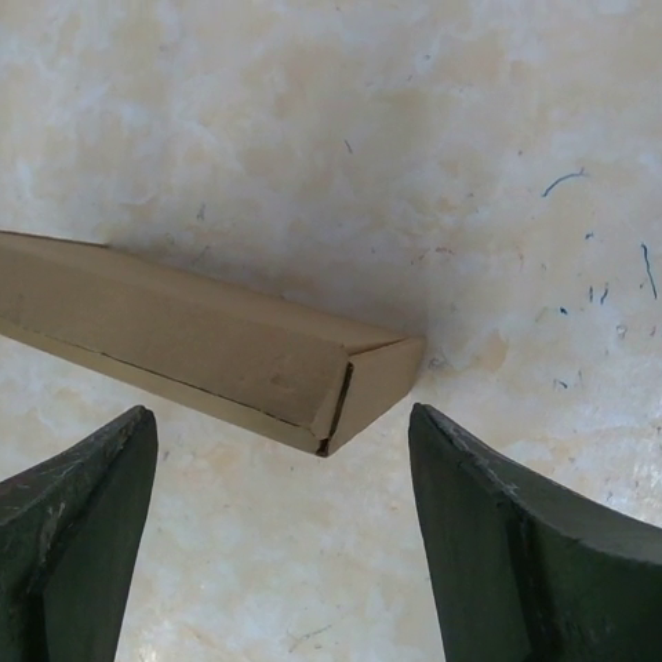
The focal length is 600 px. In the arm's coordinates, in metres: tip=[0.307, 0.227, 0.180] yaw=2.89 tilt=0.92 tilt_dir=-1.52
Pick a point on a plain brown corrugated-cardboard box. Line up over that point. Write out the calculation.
Plain brown corrugated-cardboard box: at (283, 368)
Where the gripper would land: (305, 409)
Error right in the image: about -0.009 m
Error up in the image: about 0.010 m
Image right, in the arm's axes = (cos(yaw), sin(yaw)) = (cos(2.89), sin(2.89)) = (-0.969, 0.249)
Image up, in the arm's axes = (-sin(yaw), cos(yaw)) = (-0.249, -0.969)
Move = error right * image right + error up * image up = -0.009 * (-0.969, 0.249) + 0.010 * (-0.249, -0.969) = (0.006, -0.012) m
Goal = tip + move = (0.307, 0.227) + (0.006, -0.012) = (0.313, 0.215) m
Distance to move = sqrt(0.006^2 + (-0.012)^2) = 0.013 m
Already lined up (within 0.02 m)? 0.013 < 0.02, so yes
